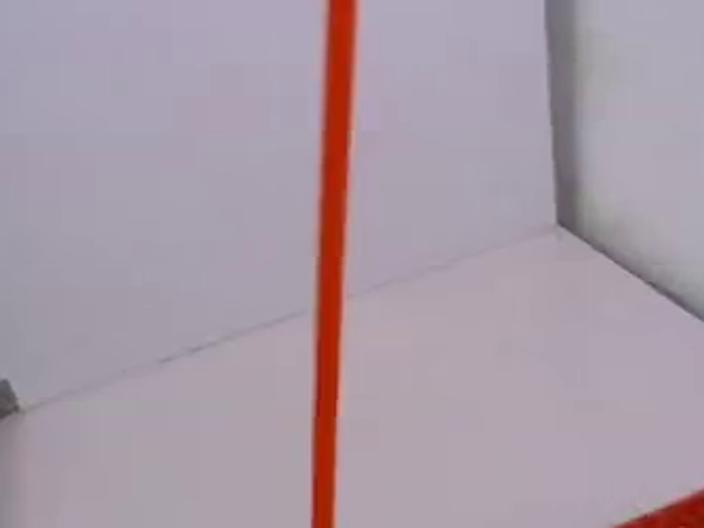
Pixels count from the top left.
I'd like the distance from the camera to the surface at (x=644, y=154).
80.8 centimeters
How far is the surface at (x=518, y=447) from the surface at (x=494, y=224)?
32.8 centimeters
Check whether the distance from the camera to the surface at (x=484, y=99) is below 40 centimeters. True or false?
False
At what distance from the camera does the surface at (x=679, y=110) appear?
74.5 centimeters
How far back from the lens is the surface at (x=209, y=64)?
73.8 centimeters
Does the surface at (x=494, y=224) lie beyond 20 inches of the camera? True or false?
True
